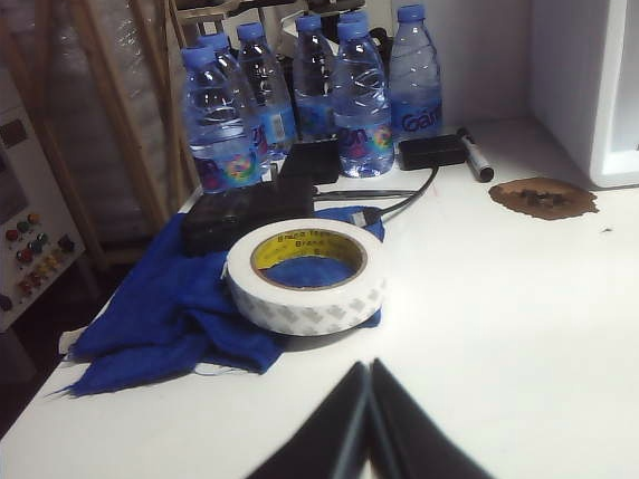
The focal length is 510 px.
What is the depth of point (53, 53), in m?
1.63
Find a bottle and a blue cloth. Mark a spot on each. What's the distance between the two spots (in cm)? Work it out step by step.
Bottle: pixel (362, 109), depth ~ 55.6 cm
Blue cloth: pixel (171, 317), depth ~ 37.2 cm
Gap in the image plane ~ 24.6 cm
Depth gap = 55.6 - 37.2 = 18.4 cm
Total distance = sqrt(gap in the image plane**2 + depth gap**2) = sqrt(24.6**2 + 18.4**2) = 30.7 cm
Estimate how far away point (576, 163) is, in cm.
52.4
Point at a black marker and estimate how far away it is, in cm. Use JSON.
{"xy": [484, 171], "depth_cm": 54.3}
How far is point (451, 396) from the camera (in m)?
0.31
